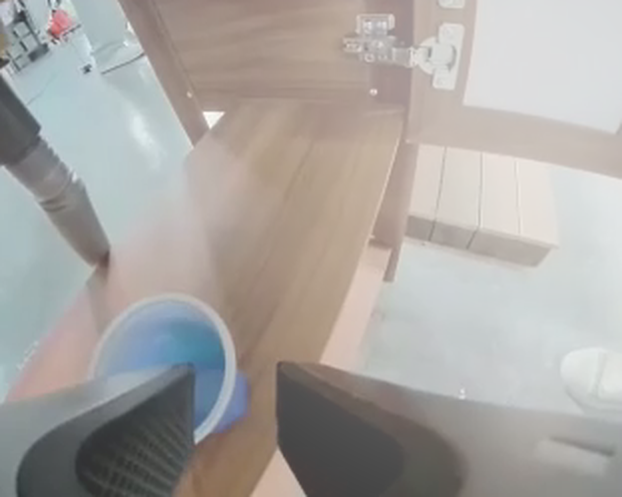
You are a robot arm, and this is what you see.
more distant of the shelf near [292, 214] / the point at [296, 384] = the shelf near [292, 214]
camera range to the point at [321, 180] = 0.269 m
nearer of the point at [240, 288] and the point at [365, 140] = the point at [240, 288]
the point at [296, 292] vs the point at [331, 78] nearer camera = the point at [296, 292]
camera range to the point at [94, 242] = 0.224 m
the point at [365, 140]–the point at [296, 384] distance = 0.258 m
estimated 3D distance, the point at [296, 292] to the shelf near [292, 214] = 0.071 m
